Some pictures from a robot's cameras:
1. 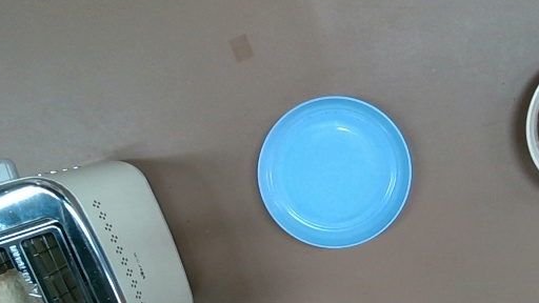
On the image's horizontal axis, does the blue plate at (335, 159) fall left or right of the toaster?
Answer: Right.
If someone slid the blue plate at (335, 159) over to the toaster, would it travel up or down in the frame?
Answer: Down.
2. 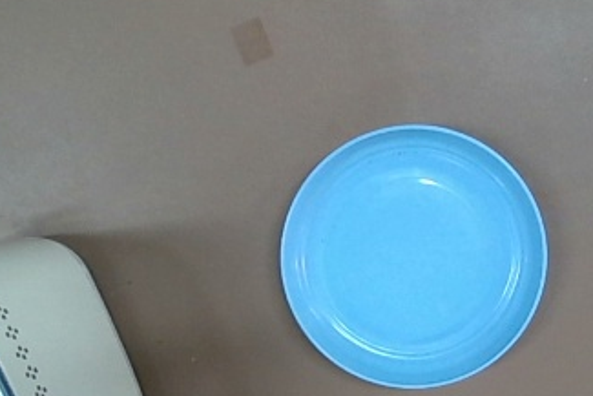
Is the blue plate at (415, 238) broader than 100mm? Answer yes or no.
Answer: Yes.
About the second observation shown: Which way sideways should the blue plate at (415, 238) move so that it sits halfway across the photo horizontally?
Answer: Left.
